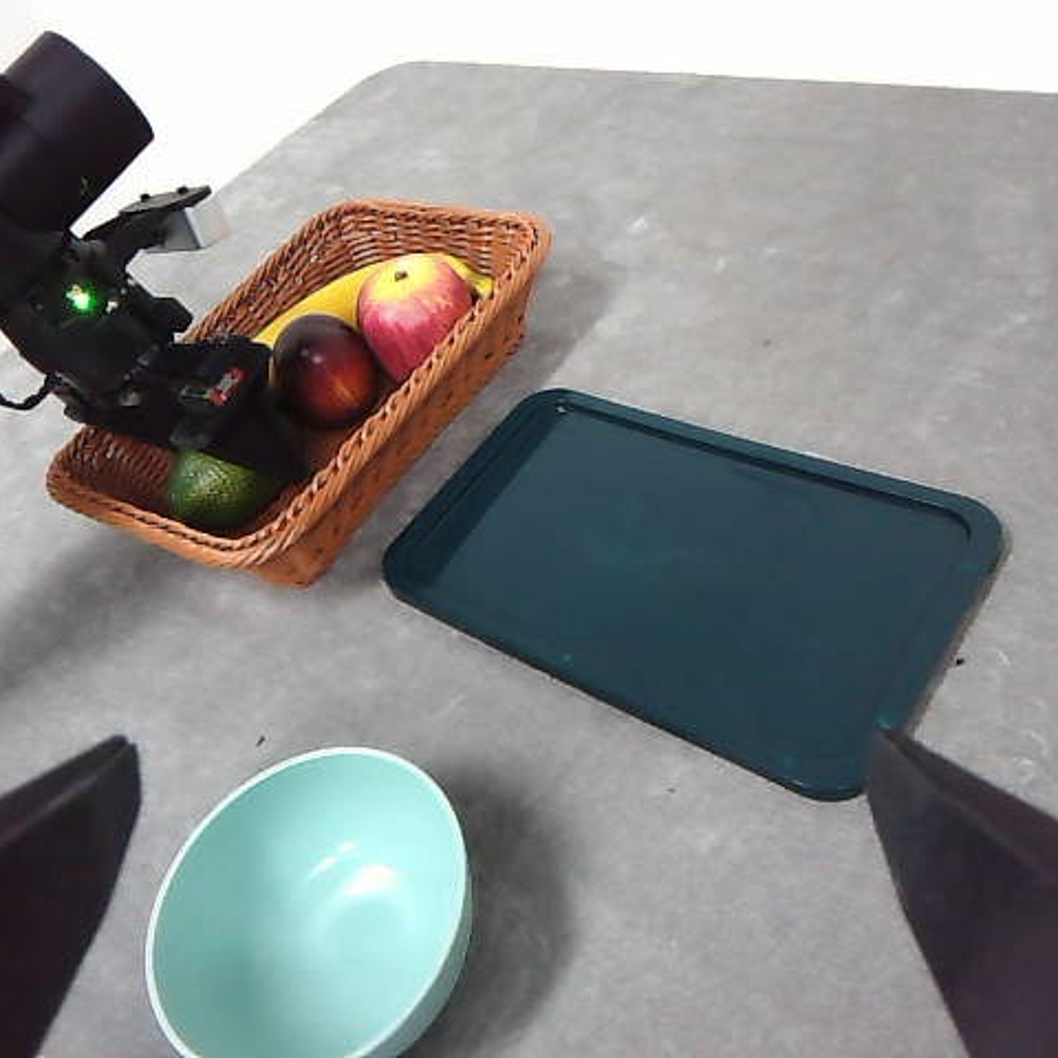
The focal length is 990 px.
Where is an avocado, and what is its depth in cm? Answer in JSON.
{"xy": [221, 488], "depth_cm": 54.3}
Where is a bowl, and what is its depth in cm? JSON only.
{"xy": [309, 915], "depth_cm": 40.1}
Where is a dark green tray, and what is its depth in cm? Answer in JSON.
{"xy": [695, 574], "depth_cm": 47.0}
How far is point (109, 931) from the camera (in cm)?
43.2
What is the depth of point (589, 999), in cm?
36.0
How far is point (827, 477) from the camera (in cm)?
48.6
